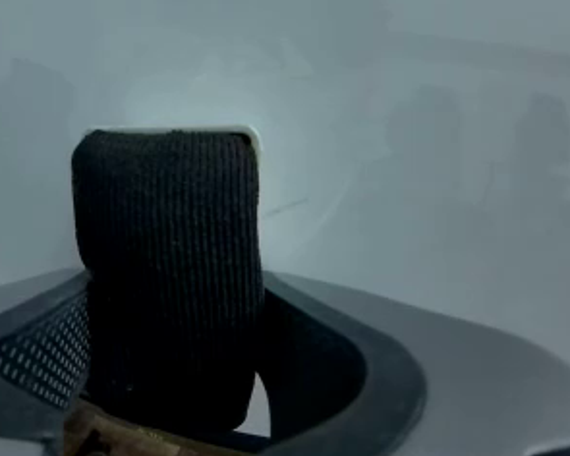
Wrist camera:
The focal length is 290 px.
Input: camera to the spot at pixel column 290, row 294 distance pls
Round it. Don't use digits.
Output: four inches
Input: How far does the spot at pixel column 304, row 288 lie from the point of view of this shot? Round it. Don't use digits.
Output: four inches
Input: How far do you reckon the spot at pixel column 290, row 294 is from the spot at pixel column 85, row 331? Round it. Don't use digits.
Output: three inches
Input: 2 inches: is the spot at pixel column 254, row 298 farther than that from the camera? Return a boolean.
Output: true
